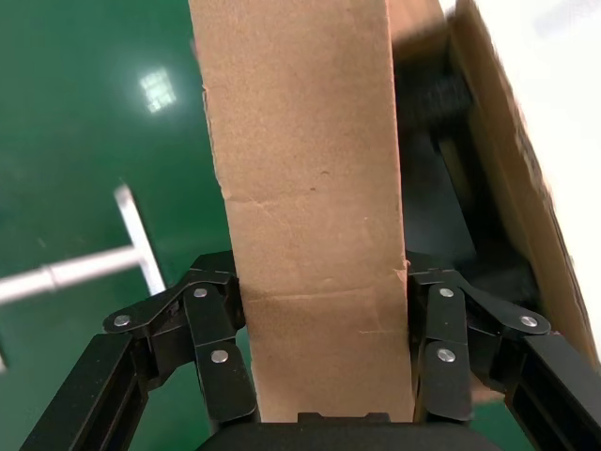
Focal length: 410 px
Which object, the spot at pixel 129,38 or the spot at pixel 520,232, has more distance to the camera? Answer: The spot at pixel 129,38.
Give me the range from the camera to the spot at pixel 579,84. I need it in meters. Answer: 0.512 meters.
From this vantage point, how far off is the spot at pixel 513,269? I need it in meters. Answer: 0.517 meters.
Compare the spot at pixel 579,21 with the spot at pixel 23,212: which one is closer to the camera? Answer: The spot at pixel 579,21.
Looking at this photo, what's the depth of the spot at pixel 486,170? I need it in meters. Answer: 0.576 meters.
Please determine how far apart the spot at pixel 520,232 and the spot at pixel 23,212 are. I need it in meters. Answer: 0.893 meters.
